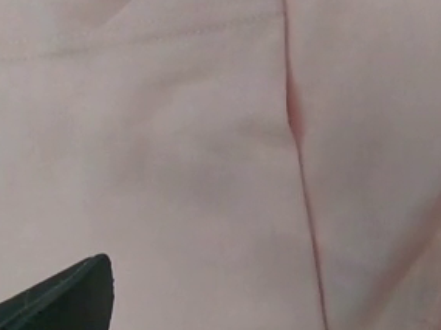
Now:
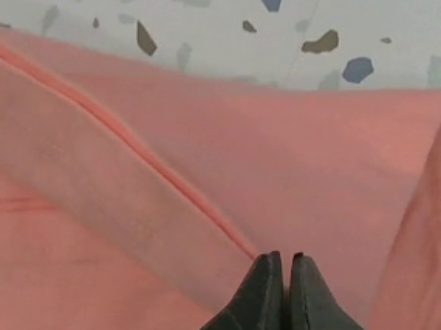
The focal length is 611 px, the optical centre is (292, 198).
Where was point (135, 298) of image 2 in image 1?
[143, 94]
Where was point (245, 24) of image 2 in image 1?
out of view
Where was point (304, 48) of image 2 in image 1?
out of view
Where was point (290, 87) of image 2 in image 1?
out of view
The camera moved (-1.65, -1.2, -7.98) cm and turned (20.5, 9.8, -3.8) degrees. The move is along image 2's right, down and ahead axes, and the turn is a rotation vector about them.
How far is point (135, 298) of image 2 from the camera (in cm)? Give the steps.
Same point in image 1: (143, 94)
Lens distortion: small
Without the rotation = (143, 94) rotated by (-20.5, -9.8, 3.8) degrees = (25, 302)
Disparity in x = 25 − 135 = -110 px
Pixels from centre = 25 − 292 = -267 px
Depth = (focal length × move right − pixels from centre × move ahead) / disparity = (611 × (-1.65) − (-267) × (-7.98)) / (-110) = (-1008.15 − 2130.66) / (-110) = -3138.81 / (-110) = 28.5 cm
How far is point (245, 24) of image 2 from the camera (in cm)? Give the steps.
Same point in image 1: out of view, so can't triangulate
Depth by eye ≈ 30.1 cm
